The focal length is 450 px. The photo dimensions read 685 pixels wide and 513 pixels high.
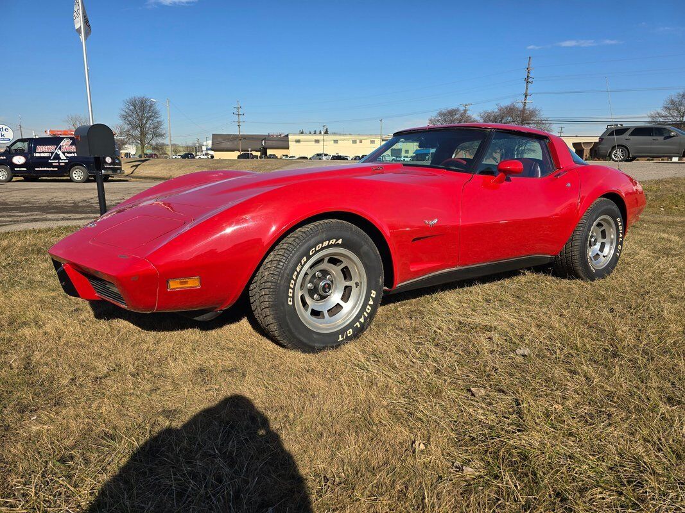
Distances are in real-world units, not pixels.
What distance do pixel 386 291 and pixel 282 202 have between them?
2.99 feet

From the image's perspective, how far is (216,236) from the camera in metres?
2.17

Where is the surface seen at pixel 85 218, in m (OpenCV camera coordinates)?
(-3.58, -0.52, 6.25)

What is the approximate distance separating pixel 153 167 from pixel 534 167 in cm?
3295

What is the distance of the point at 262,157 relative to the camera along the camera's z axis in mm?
76562

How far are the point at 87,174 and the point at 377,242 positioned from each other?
1826 cm

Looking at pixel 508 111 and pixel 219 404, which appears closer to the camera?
pixel 219 404

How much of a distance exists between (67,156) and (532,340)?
19.3m

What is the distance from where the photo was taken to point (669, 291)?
11.2 ft

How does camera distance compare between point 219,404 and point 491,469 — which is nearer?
point 491,469

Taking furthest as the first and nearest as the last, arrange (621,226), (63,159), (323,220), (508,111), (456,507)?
(508,111), (63,159), (621,226), (323,220), (456,507)

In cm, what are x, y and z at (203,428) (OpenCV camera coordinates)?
(-55, 68, 177)

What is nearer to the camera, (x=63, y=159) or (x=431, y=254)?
(x=431, y=254)

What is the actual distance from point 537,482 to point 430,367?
811mm

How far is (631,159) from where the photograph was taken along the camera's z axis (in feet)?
63.1

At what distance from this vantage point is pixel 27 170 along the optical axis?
56.4ft

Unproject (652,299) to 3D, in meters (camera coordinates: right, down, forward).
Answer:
(2.23, 0.31, 3.22)

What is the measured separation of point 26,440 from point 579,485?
1950 mm

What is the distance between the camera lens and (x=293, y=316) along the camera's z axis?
2.35 meters

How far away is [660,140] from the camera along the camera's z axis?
17.8 meters

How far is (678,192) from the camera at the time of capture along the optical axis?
991cm

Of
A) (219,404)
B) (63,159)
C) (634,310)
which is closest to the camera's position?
(219,404)

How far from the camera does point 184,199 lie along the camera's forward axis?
2.69 meters
